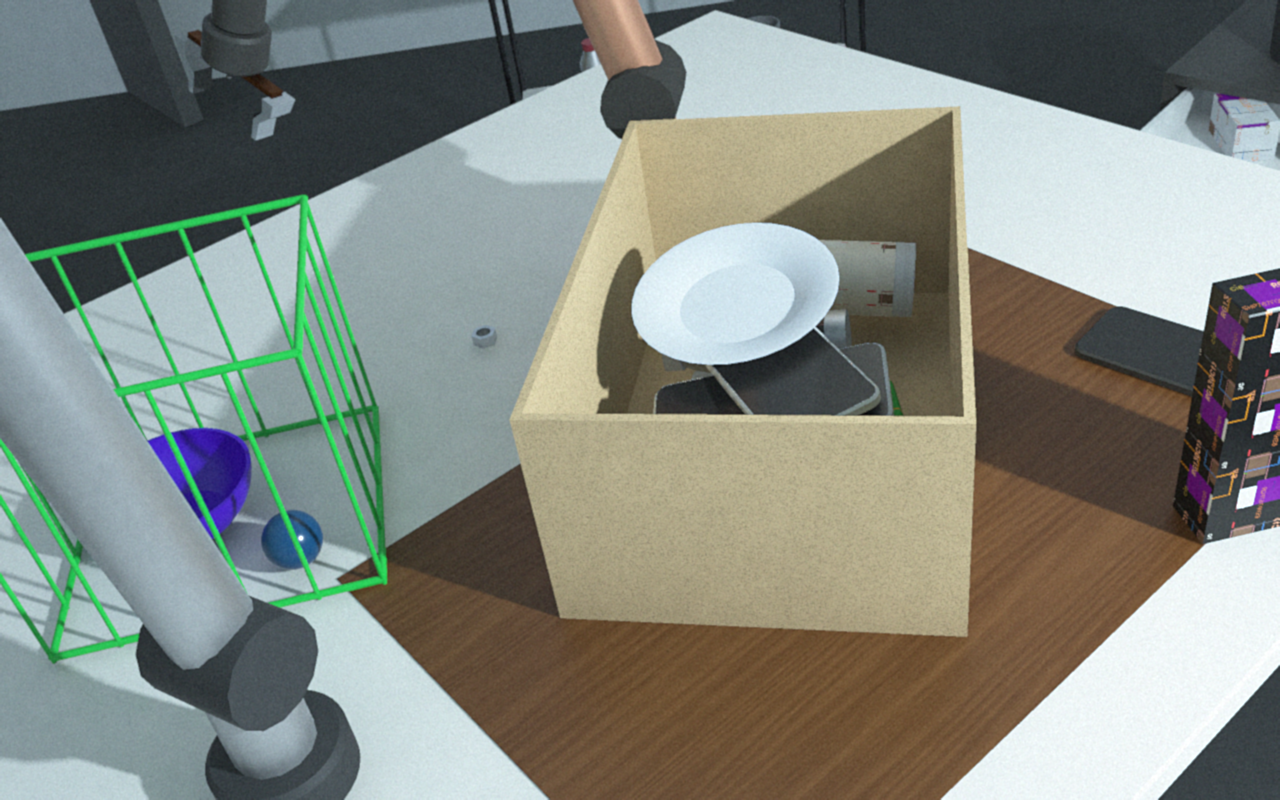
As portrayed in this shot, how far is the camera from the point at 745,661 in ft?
2.516

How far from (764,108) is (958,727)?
0.843 meters

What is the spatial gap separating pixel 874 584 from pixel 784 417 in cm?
13.5

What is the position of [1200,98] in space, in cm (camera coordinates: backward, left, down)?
(-183.2, -83.2, -44.7)

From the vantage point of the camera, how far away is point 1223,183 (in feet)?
3.697

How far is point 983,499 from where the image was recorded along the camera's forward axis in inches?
33.45

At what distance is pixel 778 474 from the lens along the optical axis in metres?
0.702

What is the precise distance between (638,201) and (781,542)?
0.377 meters

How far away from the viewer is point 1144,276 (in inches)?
40.57

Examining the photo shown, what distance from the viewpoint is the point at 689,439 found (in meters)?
0.698

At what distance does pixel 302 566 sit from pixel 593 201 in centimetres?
53.7

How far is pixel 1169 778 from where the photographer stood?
0.686 m

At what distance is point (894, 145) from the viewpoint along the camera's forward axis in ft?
3.174

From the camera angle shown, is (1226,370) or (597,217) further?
(597,217)

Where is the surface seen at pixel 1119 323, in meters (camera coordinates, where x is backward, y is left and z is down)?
(-0.970, -0.377, -0.060)

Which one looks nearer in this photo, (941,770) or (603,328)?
(941,770)

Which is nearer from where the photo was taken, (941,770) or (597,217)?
(941,770)
